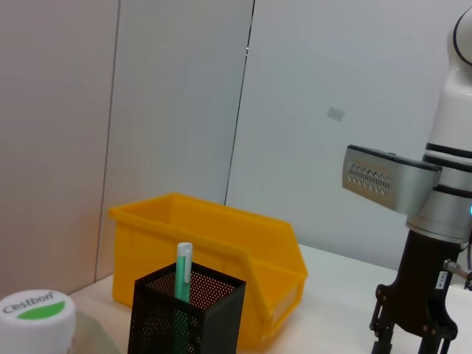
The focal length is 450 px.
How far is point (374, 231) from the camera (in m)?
0.880
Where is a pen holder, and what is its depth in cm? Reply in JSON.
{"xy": [184, 316], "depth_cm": 35.8}
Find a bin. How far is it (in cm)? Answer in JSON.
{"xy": [220, 243], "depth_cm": 47.5}
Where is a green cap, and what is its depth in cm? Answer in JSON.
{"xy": [37, 312], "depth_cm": 18.4}
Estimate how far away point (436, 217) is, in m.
0.401
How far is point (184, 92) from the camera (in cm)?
71.5
